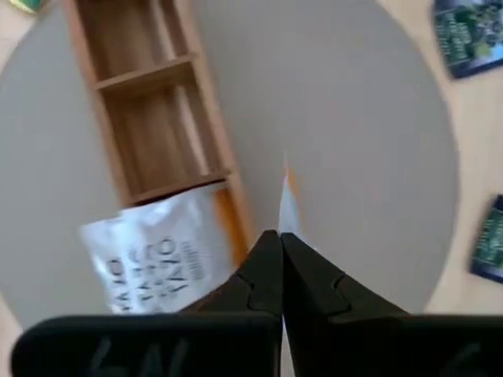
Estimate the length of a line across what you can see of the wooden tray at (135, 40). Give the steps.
Real size ≈ 7.6 cm
Opposite edges: (103, 137), (217, 104)
Apparent size = sqrt((217 - 103)^2 + (137 - 104)^2) = 119 px
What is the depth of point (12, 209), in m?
0.265
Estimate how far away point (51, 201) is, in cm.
26.4
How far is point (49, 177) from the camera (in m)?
0.264
